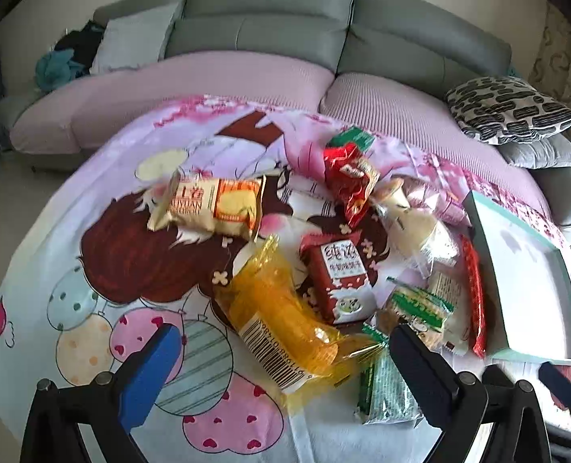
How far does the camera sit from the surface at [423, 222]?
0.191 m or so.
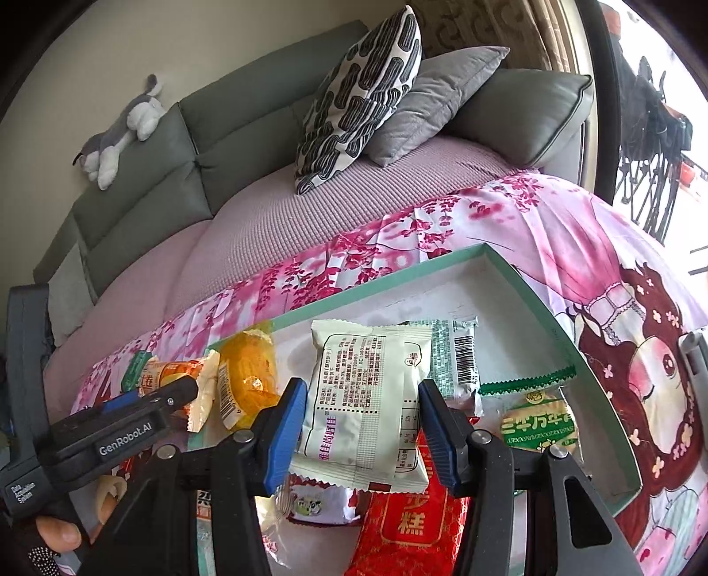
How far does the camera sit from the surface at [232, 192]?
0.789 m or so.
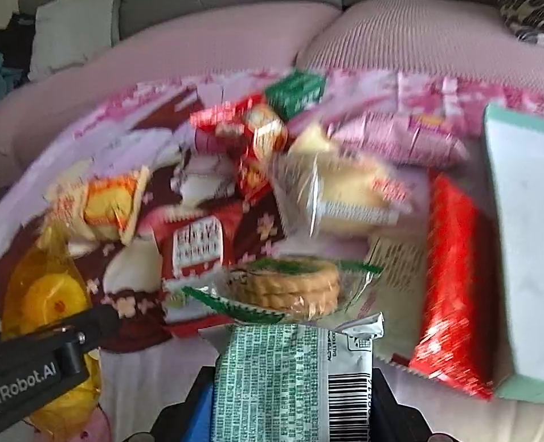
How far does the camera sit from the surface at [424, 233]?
0.181 m or so.
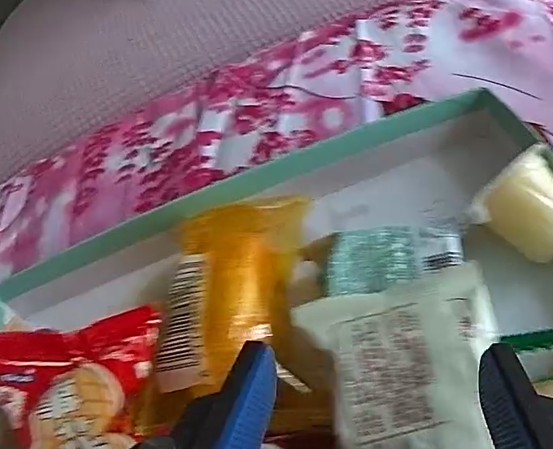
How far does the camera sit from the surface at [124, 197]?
0.301 m or so.
